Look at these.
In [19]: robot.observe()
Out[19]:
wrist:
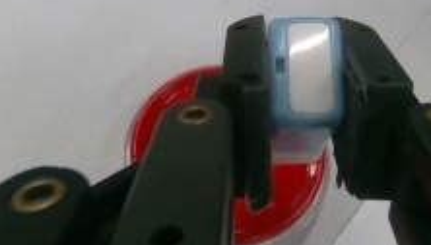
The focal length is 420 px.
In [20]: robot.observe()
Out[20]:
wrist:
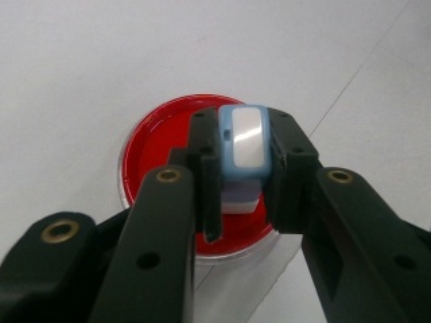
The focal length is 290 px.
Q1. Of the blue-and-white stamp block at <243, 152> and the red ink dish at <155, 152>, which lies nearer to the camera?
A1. blue-and-white stamp block

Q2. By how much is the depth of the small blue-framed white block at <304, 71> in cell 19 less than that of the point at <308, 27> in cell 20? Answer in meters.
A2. 0.100

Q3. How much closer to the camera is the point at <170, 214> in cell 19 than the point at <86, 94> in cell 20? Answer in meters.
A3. 0.094

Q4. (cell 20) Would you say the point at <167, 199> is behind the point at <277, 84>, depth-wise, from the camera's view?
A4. no

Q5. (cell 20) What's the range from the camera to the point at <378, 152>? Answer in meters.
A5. 0.160

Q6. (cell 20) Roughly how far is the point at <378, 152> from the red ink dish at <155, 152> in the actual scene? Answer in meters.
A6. 0.121

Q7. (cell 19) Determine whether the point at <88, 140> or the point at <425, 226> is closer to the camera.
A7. point at <425, 226>

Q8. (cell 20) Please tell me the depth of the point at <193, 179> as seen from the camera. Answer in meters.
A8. 0.077

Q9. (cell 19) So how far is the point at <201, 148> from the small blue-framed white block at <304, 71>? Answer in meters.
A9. 0.037

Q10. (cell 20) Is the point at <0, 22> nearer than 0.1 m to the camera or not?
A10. no

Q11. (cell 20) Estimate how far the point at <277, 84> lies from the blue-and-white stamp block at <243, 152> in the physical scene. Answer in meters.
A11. 0.091

